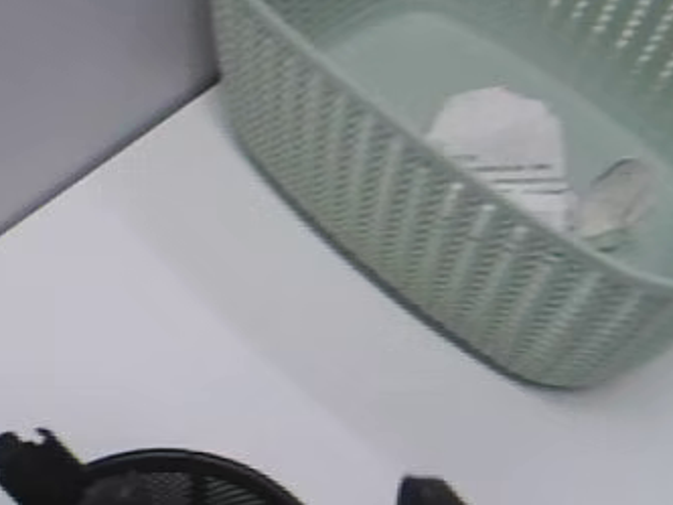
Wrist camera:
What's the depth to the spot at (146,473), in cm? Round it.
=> Somewhere near 21 cm.
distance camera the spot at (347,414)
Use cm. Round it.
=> Approximately 33 cm.
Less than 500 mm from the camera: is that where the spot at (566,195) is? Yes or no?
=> Yes
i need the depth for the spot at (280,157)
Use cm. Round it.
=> Roughly 36 cm.
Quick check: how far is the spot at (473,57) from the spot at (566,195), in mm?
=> It comes to 101 mm.
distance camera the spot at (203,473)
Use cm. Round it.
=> Around 21 cm.
